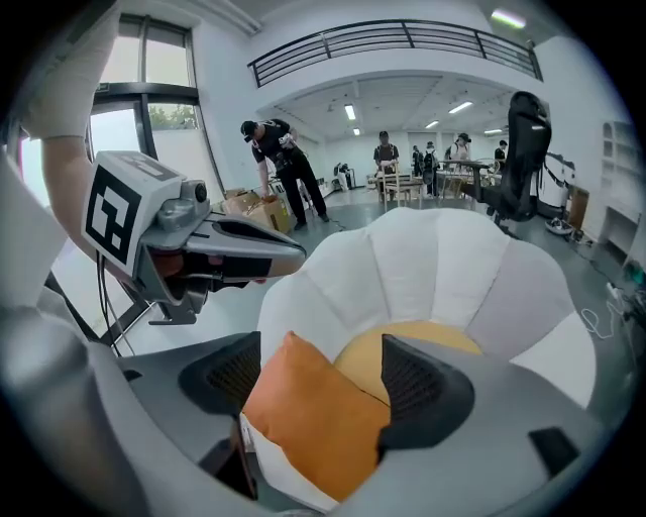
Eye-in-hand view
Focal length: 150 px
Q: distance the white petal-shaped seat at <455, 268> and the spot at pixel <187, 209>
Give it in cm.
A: 57.3
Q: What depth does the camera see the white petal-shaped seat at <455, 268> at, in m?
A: 0.342
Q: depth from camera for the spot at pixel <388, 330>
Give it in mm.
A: 396
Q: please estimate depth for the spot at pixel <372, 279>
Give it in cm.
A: 45.4
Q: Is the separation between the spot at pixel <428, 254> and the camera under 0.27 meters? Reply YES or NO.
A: NO
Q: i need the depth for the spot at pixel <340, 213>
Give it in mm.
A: 2574
